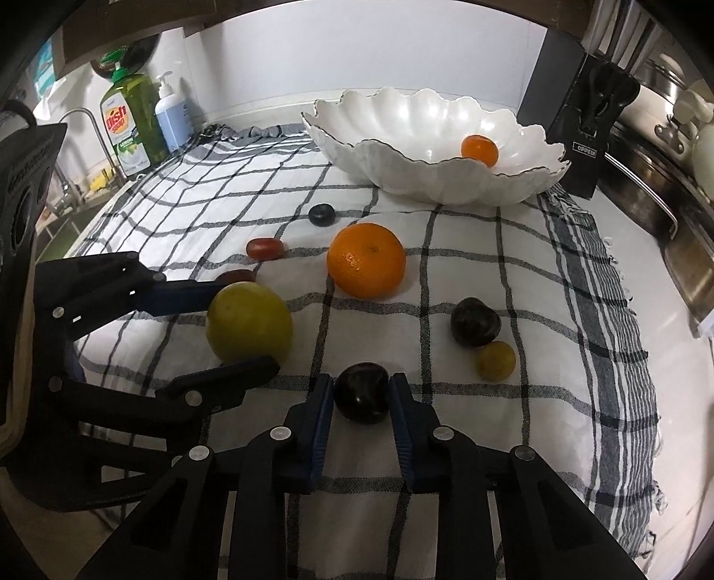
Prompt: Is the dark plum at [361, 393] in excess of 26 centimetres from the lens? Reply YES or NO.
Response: NO

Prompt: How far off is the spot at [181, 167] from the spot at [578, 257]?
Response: About 56.3 centimetres

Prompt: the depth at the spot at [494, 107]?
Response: About 33.8 centimetres

